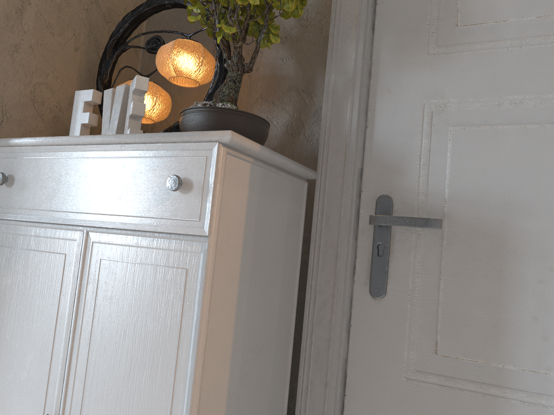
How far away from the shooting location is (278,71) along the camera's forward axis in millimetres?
1262

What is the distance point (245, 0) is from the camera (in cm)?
97

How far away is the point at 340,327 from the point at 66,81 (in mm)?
942

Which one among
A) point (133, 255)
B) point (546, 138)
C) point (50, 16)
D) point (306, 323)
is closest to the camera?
point (133, 255)

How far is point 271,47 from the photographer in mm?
1280

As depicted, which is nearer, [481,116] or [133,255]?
[133,255]

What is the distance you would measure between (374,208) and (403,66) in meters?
0.33

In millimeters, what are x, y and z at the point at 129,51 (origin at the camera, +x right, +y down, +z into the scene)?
(-508, -471, 1447)

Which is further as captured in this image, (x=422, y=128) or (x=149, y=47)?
(x=149, y=47)

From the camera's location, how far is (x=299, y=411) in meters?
1.06

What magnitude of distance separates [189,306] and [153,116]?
0.61 m

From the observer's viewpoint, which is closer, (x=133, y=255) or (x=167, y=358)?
(x=167, y=358)

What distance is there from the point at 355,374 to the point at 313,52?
0.79 m

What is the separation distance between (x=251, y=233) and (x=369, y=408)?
473mm

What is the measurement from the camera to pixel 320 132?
1.19 m

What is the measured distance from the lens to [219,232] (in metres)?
0.80

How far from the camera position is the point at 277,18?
1.28 m

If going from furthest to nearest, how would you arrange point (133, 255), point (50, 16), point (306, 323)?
point (50, 16)
point (306, 323)
point (133, 255)

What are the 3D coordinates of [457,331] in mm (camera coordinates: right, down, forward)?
(325, 252, 971)

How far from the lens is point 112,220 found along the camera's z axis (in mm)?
876

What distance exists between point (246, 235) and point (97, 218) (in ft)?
0.93

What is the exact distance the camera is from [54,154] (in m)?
0.97

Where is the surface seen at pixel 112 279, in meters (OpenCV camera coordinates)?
(-0.34, 0.13, 0.87)
